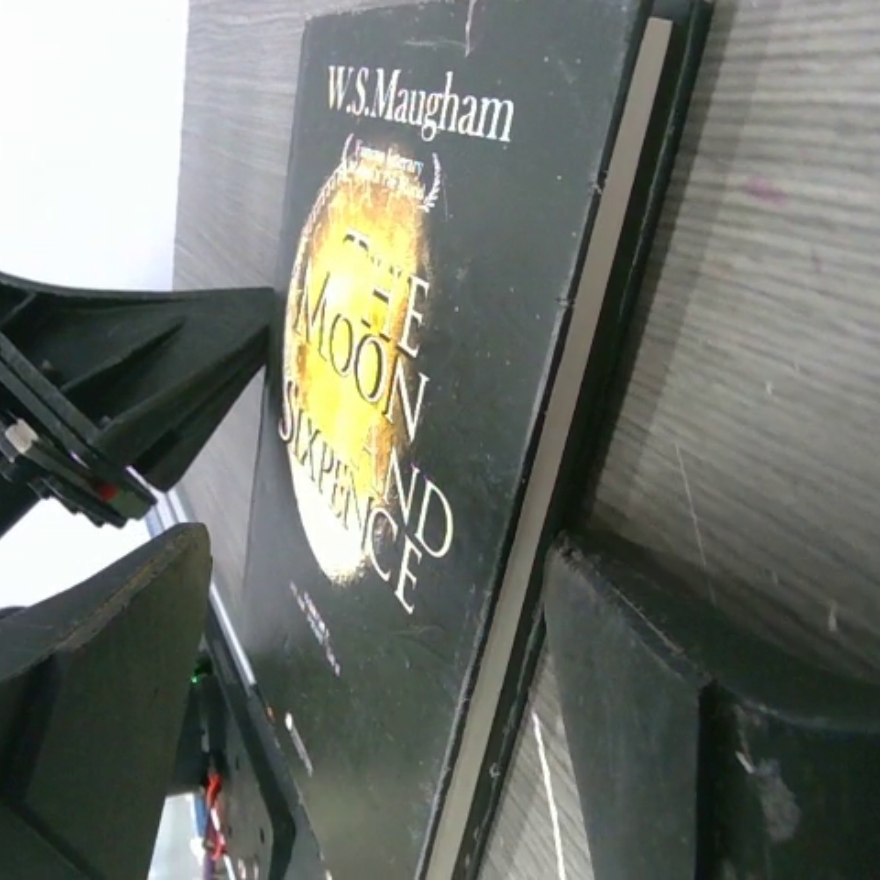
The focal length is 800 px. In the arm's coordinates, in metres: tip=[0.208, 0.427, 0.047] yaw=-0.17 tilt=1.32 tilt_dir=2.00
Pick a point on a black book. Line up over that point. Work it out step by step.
Black book: at (486, 109)
Spot straight below the gripper: (461, 543)
Gap right in the picture ≈ 0.014 m
Gap up in the picture ≈ 0.082 m
Picture right, in the arm's axes = (cos(yaw), sin(yaw)) = (cos(-0.17), sin(-0.17)) = (0.986, -0.169)
Picture up, in the arm's axes = (-sin(yaw), cos(yaw)) = (0.169, 0.986)
Move = gap right * picture right + gap up * picture up = 0.014 * (0.986, -0.169) + 0.082 * (0.169, 0.986) = (0.028, 0.078) m
New position = tip + move = (0.208, 0.427) + (0.028, 0.078) = (0.236, 0.505) m
Distance to move = sqrt(0.028^2 + 0.078^2) = 0.083 m
Lined up before the move (within 0.02 m)? 0.083 >= 0.02, so no
